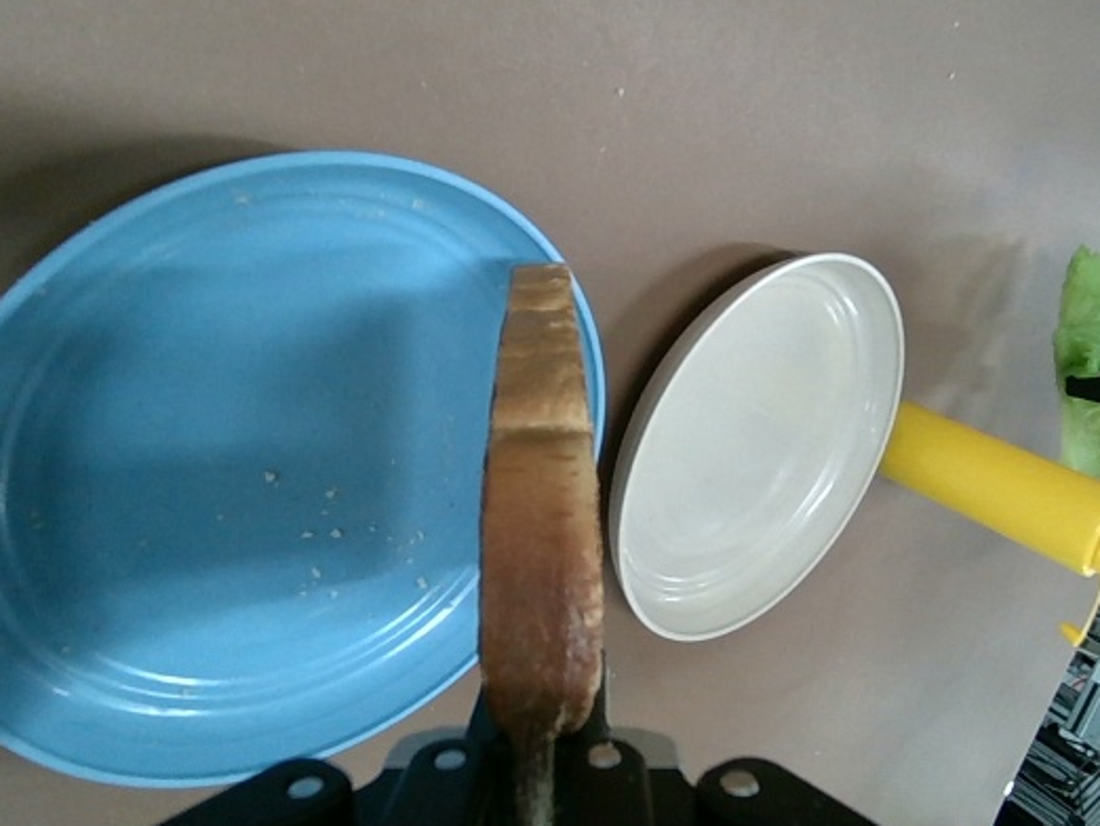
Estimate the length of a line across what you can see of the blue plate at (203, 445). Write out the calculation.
Actual size ≈ 17.1 cm
Opposite edges: (144, 785), (277, 157)
Size in the image = √((277 − 144)² + (785 − 157)²) = 642 px
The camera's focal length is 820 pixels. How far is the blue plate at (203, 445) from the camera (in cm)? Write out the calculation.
Distance from the camera = focal length × actual size / size in the image = 820 × 17.1 / 642 = 21.8 cm
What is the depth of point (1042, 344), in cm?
63.2
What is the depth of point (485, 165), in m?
0.262
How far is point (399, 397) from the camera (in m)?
0.264
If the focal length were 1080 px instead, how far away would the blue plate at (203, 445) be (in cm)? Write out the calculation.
Distance from the camera = focal length × actual size / size in the image = 1080 × 17.1 / 642 = 28.8 cm
